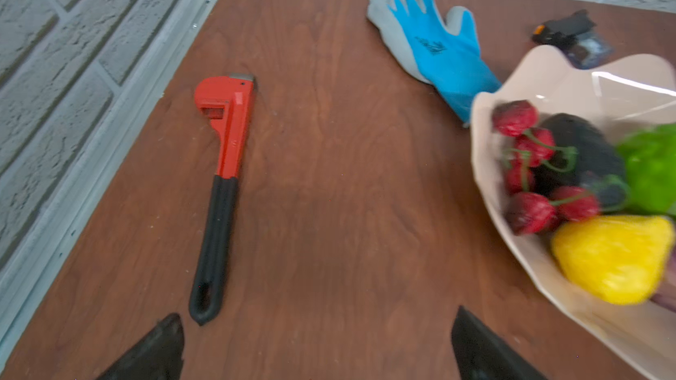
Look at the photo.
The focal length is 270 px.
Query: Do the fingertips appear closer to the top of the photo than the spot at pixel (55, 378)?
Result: yes
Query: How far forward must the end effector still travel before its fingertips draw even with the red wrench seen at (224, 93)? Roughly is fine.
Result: 0.23 m
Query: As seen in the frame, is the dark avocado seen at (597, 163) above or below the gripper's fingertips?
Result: above
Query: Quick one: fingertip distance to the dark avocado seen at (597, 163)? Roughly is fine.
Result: 0.24 m
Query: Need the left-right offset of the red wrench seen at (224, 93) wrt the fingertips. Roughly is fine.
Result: 0.10 m to the left
